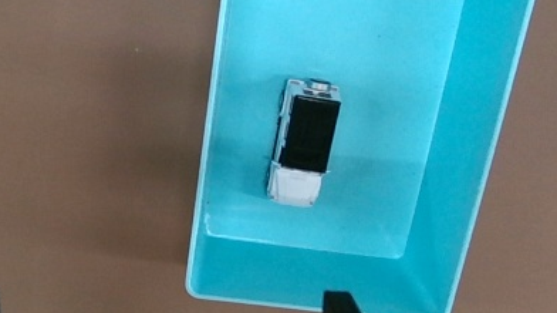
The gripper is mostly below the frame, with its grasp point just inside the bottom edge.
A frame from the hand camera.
left/right + up/down from the tool axis to the turquoise bin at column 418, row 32
I need it in metres. Answer in a sentence.
Along its own axes, the gripper should go toward the turquoise bin by 0.223 m right and 0.087 m up.
Does the TCP fall short of the turquoise bin after 0.2 m along its heading? (Y/N)
Y
